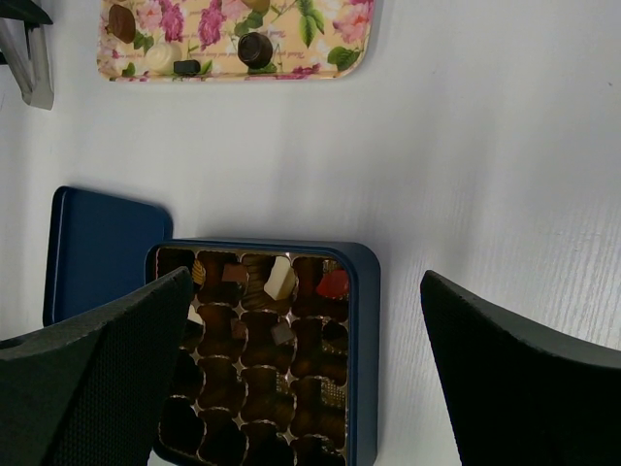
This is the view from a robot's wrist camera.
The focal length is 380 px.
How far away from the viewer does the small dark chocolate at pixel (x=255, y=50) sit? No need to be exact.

30 cm

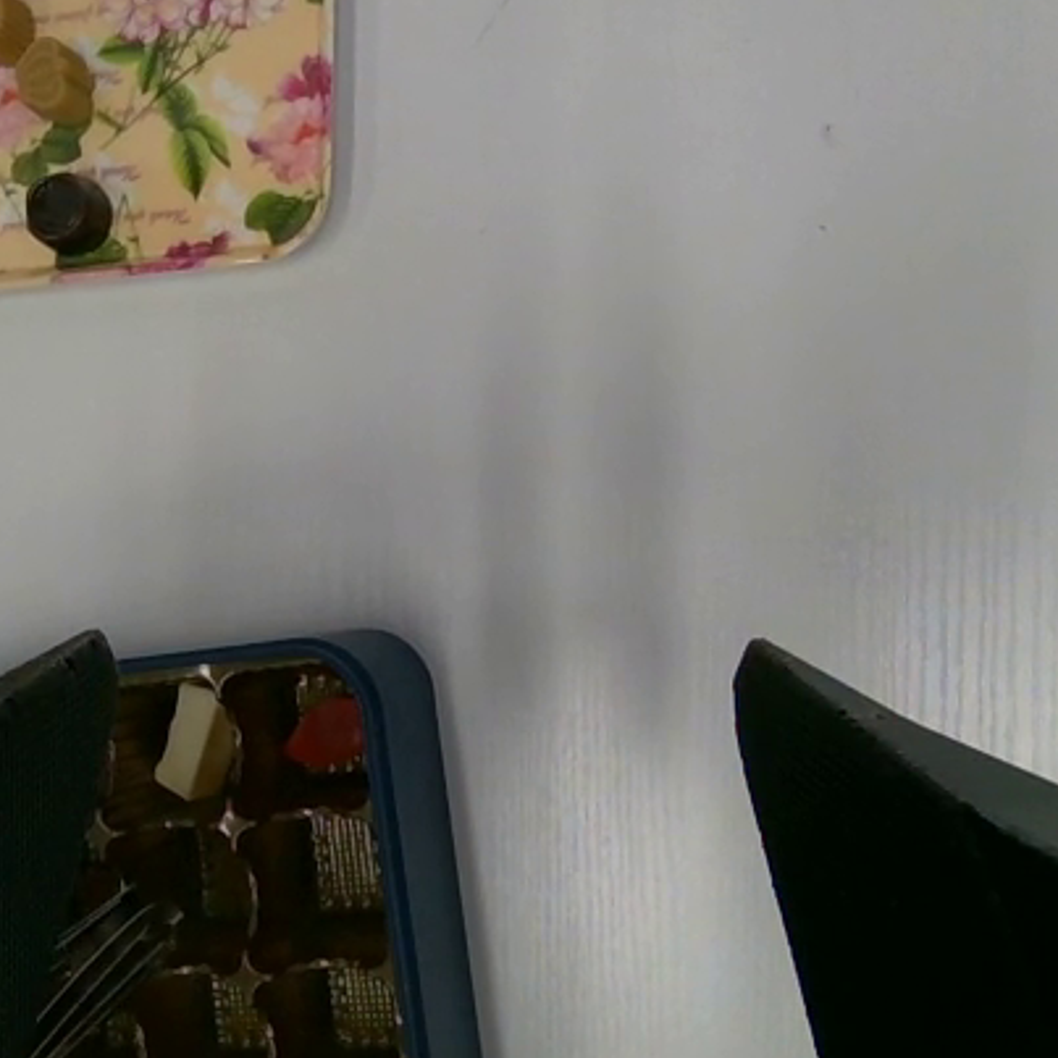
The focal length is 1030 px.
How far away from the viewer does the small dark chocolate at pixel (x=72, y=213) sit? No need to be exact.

35 cm

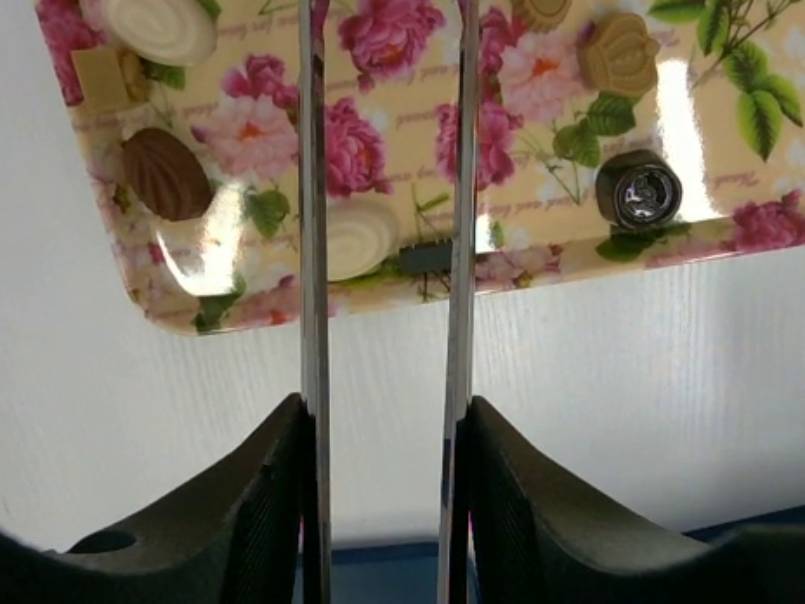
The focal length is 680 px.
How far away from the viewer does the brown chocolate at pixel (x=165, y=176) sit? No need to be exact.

24 cm

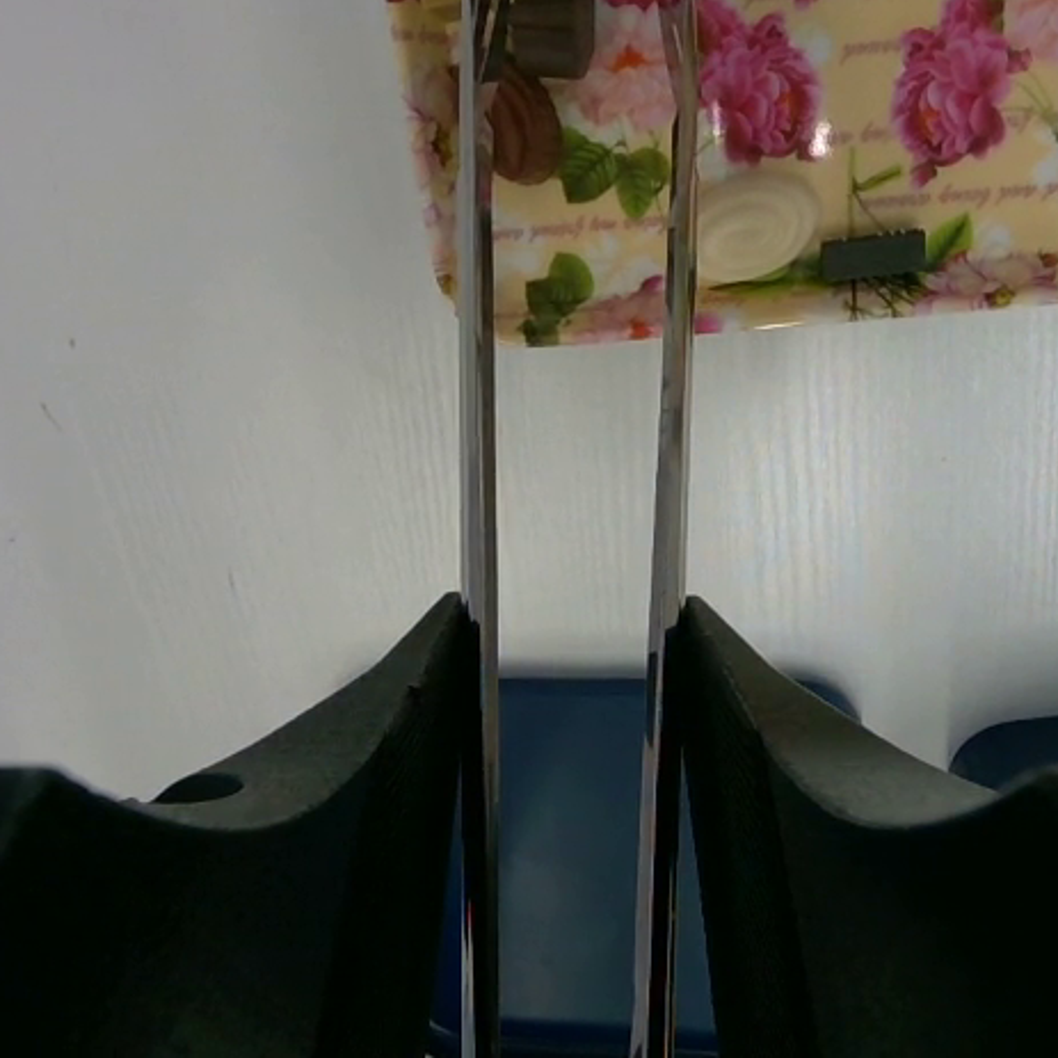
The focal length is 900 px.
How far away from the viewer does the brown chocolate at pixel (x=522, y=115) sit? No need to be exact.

23 cm

